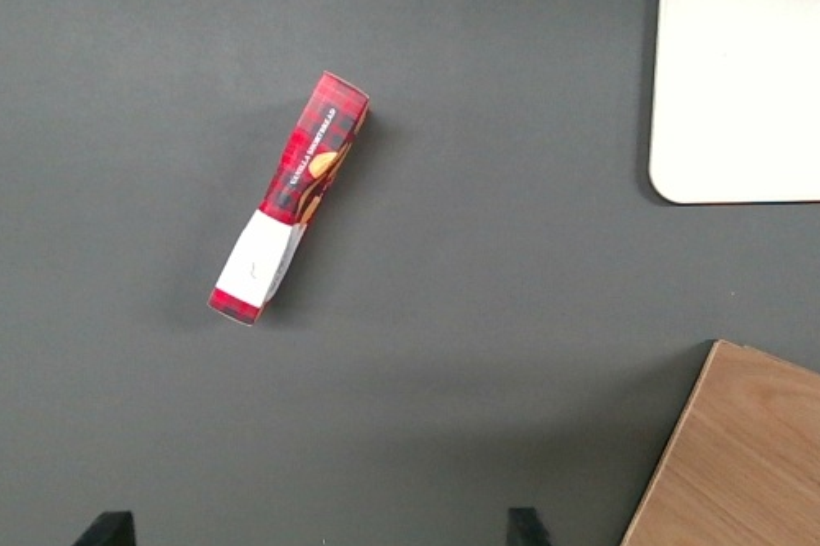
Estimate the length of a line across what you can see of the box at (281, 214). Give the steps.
Actual size ≈ 21.2 cm
Endpoints: (229, 317), (349, 84)
Size in pixels = sqrt((349 - 229)^2 + (317 - 84)^2) = 262 px
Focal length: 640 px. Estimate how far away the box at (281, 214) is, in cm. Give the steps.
Distance from the camera = focal length * actual size / size in pixels = 640 * 21.2 / 262 = 51.8 cm
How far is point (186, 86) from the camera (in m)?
0.59
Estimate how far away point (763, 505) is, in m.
0.51
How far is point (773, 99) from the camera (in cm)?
59.9
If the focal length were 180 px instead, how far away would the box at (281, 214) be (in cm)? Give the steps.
Distance from the camera = focal length * actual size / size in pixels = 180 * 21.2 / 262 = 14.6 cm
